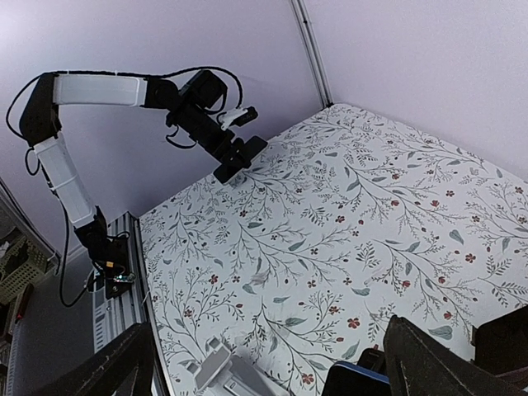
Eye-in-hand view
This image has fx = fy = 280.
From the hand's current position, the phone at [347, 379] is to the right.
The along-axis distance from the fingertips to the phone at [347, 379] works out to 4.7 cm.
